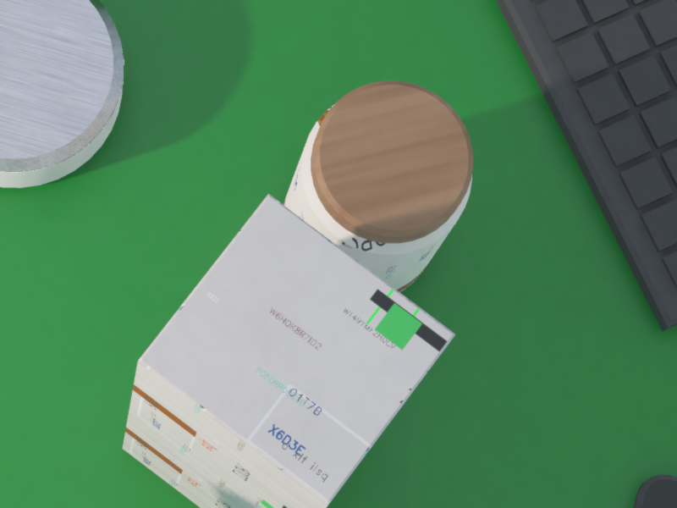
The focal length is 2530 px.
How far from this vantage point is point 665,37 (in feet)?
3.358

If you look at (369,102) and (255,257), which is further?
(369,102)

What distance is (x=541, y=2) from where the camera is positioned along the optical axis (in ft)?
3.360

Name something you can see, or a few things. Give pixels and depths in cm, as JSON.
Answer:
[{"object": "box", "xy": [277, 371], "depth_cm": 79.1}]

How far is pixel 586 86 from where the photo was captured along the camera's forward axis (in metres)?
1.016

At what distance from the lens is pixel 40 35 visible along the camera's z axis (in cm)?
97.7

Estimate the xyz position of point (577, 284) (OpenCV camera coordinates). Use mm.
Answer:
(96, 12, 1015)

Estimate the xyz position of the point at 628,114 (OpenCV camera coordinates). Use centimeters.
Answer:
(11.7, -5.6, 101.8)

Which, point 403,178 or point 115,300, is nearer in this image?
point 403,178

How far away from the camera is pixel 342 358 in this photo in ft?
2.607

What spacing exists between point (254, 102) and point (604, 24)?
0.477 ft

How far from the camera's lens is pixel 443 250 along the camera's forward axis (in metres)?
1.012

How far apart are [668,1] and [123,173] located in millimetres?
231

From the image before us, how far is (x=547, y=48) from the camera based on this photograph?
1020 millimetres

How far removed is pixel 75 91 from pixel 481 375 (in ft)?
0.639

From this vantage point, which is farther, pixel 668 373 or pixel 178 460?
pixel 668 373

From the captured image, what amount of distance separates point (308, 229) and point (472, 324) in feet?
0.713

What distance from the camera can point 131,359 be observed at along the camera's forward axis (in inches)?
38.96
